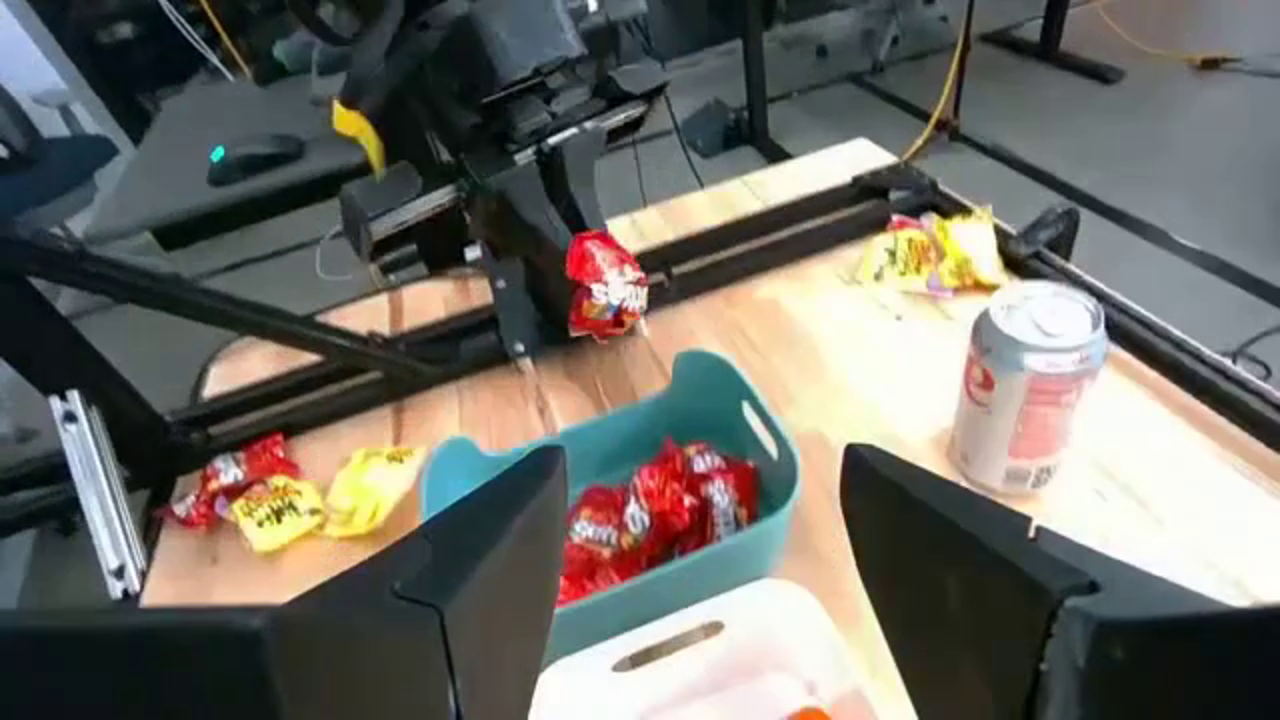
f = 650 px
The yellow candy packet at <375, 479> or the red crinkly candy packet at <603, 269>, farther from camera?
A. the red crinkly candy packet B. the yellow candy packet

B

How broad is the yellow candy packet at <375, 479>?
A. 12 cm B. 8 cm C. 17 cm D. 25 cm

B

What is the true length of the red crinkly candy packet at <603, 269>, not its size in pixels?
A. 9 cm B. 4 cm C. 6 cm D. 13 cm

C

